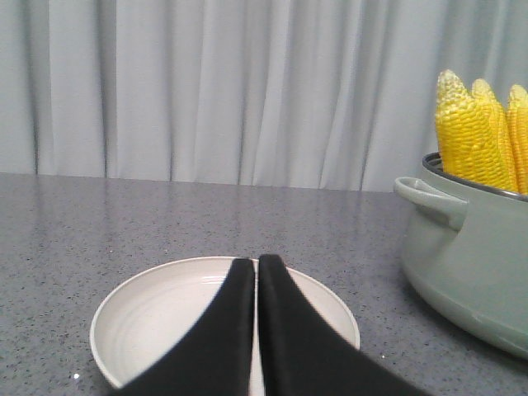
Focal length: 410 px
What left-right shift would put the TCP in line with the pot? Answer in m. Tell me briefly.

Around 0.169 metres to the right.

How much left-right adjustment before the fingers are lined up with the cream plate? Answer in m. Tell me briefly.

0.085 metres to the left.

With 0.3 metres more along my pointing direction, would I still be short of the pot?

no

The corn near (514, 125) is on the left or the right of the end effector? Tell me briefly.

Right, judging by the image.

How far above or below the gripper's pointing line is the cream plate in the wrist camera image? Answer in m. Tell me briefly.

Just 0.151 metres down.

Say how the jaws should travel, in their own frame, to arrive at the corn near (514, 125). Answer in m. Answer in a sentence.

You'd move 0.287 metres to the right, 0.037 metres down and 0.333 metres forward.

